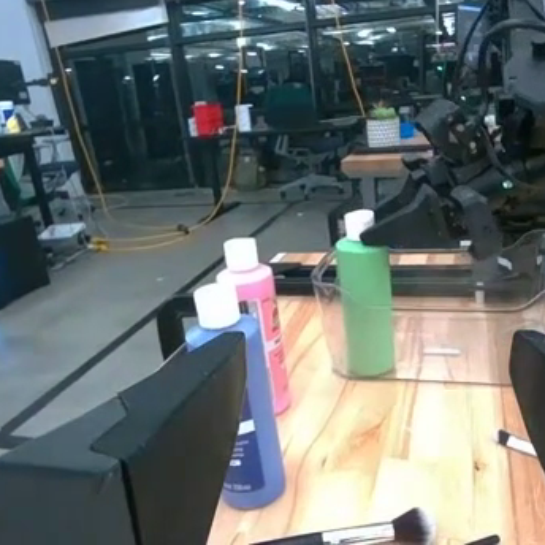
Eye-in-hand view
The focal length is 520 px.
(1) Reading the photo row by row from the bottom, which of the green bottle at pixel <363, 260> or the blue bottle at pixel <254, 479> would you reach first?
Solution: The blue bottle.
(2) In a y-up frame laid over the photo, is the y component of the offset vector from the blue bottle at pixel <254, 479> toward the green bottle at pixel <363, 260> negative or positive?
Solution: Positive.
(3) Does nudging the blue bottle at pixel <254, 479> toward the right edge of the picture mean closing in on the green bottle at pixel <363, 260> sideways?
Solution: Yes.
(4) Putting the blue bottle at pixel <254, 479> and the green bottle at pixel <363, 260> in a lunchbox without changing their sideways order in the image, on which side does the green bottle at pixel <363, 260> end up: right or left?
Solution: Right.
